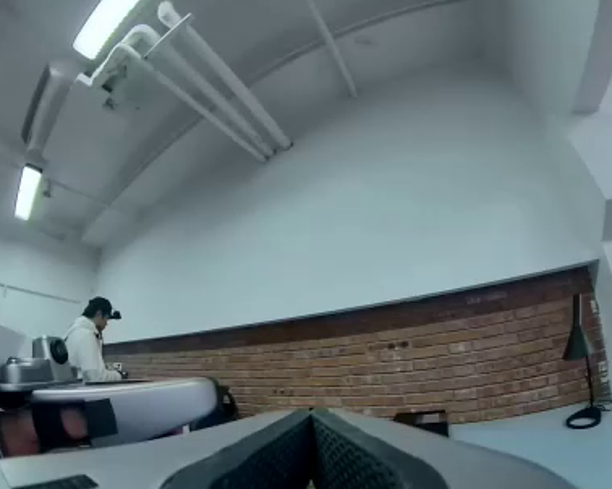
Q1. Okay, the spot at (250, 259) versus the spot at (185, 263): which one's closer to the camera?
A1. the spot at (250, 259)

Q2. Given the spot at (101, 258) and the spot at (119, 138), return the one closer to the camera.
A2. the spot at (119, 138)

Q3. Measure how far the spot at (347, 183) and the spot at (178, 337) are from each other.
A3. 2.01 m

